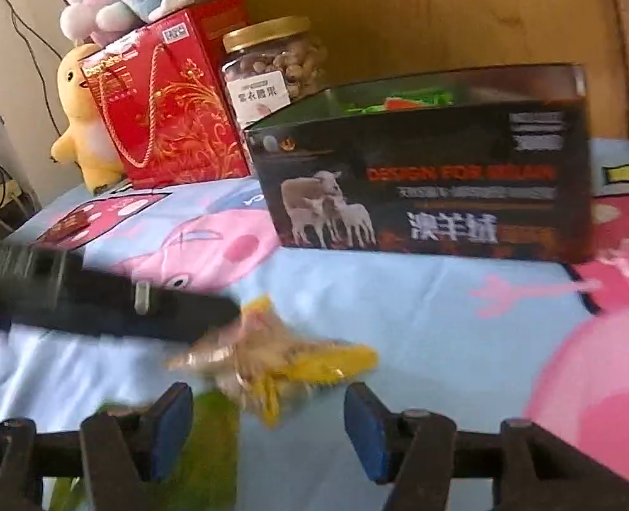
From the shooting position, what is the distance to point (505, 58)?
0.42 meters

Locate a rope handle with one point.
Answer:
(152, 95)

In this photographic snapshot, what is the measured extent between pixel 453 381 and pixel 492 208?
0.308ft

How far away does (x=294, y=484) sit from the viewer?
153 millimetres

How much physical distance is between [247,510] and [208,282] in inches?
6.95

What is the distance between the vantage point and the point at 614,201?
0.829ft

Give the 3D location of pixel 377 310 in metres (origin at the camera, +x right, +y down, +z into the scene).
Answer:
(0.031, 0.027, 0.227)

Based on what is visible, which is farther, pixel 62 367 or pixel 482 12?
pixel 482 12

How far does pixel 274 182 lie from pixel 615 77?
0.36 metres

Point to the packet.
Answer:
(273, 365)

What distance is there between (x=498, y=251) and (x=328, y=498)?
0.15m

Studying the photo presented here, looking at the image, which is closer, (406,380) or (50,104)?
(406,380)

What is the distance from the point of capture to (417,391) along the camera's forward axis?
176 millimetres

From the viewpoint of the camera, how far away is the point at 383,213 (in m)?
0.26

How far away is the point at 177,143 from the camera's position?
515 mm

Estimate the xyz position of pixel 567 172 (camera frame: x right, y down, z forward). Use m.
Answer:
(0.118, -0.039, 0.193)

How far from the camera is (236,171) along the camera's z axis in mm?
499

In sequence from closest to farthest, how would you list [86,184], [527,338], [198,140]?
1. [527,338]
2. [198,140]
3. [86,184]

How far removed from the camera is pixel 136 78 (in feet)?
1.58
